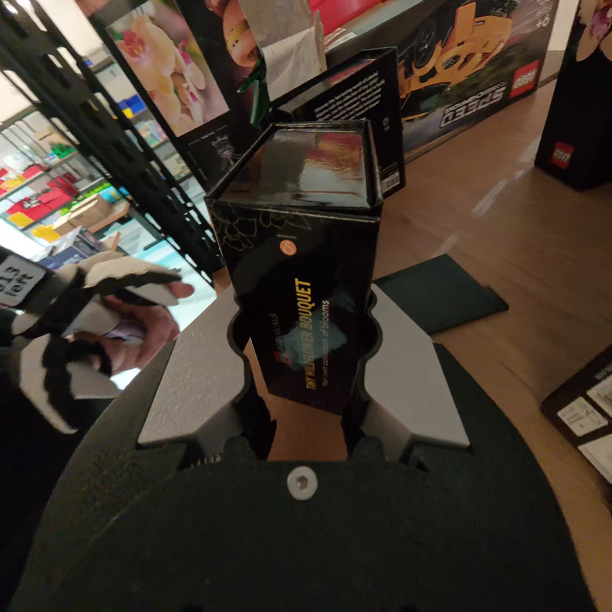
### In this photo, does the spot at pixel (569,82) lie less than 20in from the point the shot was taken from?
Yes

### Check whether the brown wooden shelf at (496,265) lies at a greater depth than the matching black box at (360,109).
No

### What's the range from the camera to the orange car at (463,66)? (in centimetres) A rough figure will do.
31cm

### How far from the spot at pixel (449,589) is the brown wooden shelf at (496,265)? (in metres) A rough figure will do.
0.24m

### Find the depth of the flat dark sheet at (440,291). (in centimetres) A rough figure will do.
22cm

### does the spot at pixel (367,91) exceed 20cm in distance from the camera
Yes

